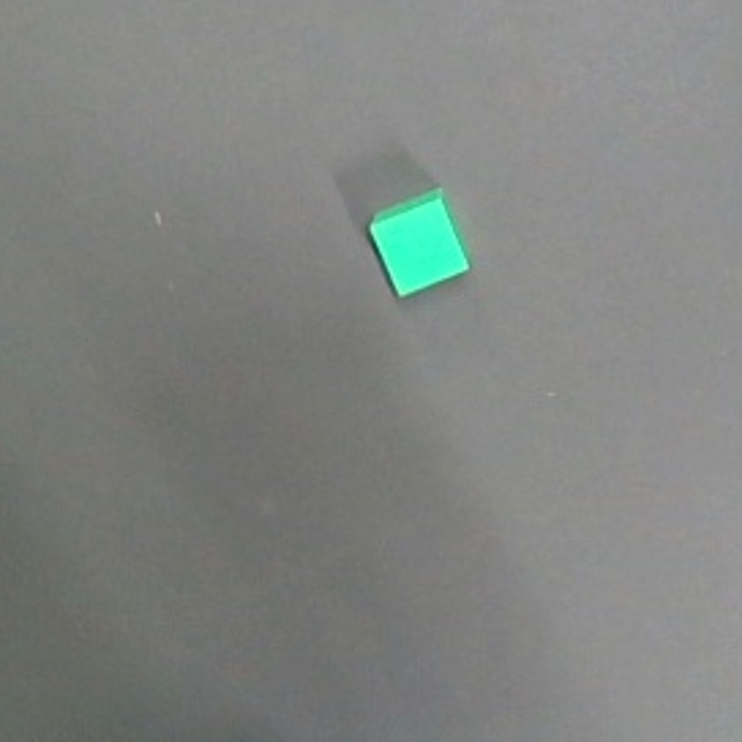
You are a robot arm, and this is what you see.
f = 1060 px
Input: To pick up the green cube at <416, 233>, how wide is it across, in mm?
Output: about 38 mm
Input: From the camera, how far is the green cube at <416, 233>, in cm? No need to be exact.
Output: about 51 cm
